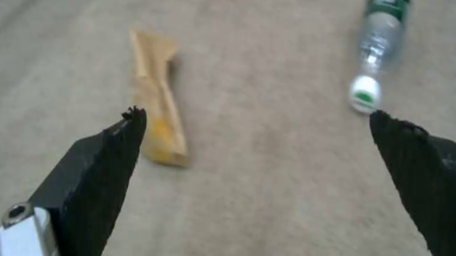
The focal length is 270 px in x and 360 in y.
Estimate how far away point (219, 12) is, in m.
0.53
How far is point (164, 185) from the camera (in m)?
0.34
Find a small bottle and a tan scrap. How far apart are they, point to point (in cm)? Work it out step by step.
Small bottle: pixel (381, 36), depth ~ 36.0 cm
Tan scrap: pixel (155, 97), depth ~ 34.4 cm
Offset in the image plane ~ 30.2 cm
Depth offset = 36.0 - 34.4 = 1.6 cm
Total distance = sqrt(offset in the image plane**2 + depth offset**2) = sqrt(30.2**2 + 1.6**2) = 30.2 cm
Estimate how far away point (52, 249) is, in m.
0.07
